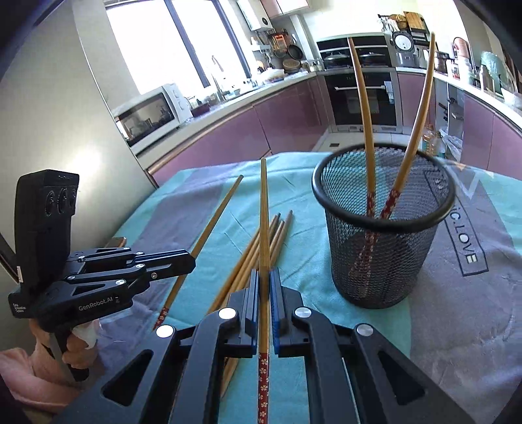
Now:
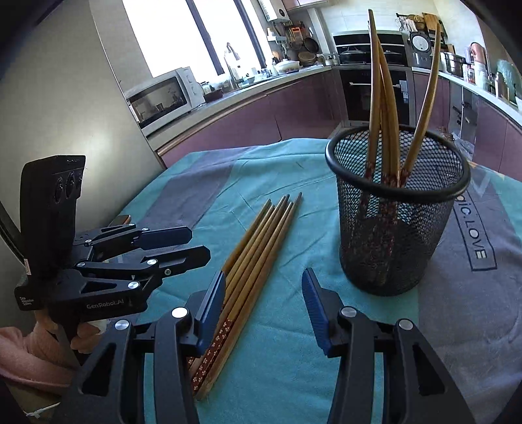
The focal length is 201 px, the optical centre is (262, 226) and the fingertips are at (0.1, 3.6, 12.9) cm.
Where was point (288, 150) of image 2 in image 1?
[277, 166]
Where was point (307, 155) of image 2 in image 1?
[295, 170]
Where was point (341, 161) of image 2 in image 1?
[327, 188]
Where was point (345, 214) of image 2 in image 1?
[335, 236]
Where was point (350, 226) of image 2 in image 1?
[339, 246]
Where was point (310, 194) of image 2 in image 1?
[300, 212]
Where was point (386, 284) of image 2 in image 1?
[377, 298]
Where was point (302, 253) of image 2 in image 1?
[296, 272]
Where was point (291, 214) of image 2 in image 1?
[283, 232]
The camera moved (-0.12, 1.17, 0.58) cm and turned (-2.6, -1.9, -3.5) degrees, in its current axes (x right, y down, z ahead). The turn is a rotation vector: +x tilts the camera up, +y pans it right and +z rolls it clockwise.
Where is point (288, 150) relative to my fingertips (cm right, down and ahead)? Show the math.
Same point in image 1: (277, 166)
Lens distortion: small
With the camera's turn undone = (277, 166) rotated by (2.6, 1.9, 3.5) degrees = (288, 157)
Shift in y = 157 − 150 = 7 px, too small to triangulate
Estimated depth ≈ 29.7 cm
Right of the camera ≈ 4.1 cm
Down from the camera ≈ -11.8 cm
From the fingertips = (right, down, depth) − fingertips = (4.1, -11.8, 29.7) − (0.1, 3.6, 12.9) = (4.0, -15.4, 16.8) cm
If I closed now, would that point be between the fingertips? no
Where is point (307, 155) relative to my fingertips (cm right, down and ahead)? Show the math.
Same point in image 1: (295, 170)
Lens distortion: small
With the camera's turn undone = (295, 170) rotated by (2.6, 1.9, 3.5) degrees = (306, 162)
Shift in y = 162 − 155 = 7 px, too small to triangulate
Estimated depth ≈ 27.2 cm
Right of the camera ≈ 6.5 cm
Down from the camera ≈ -10.2 cm
From the fingertips = (right, down, depth) − fingertips = (6.5, -10.2, 27.2) − (0.1, 3.6, 12.9) = (6.4, -13.8, 14.3) cm
If I closed now, would that point be between the fingertips? no
